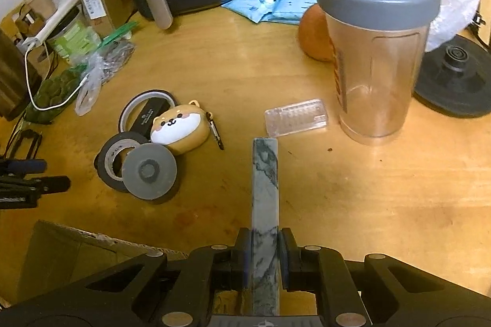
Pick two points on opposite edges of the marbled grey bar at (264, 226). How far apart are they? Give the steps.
Actual size ~ 1.1 cm
Endpoints: (251, 226), (278, 227)
Size in the image = sqrt((278 - 251)**2 + (227 - 226)**2) = 27 px
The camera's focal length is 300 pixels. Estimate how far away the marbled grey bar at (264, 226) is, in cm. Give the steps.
Depth = focal length * actual size / size in the image = 300 * 1.1 / 27 = 12.2 cm
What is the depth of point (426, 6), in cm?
14.2
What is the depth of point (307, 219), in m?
0.27
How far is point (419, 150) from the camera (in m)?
0.28
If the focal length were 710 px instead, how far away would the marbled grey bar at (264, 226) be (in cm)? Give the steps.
Depth = focal length * actual size / size in the image = 710 * 1.1 / 27 = 28.9 cm
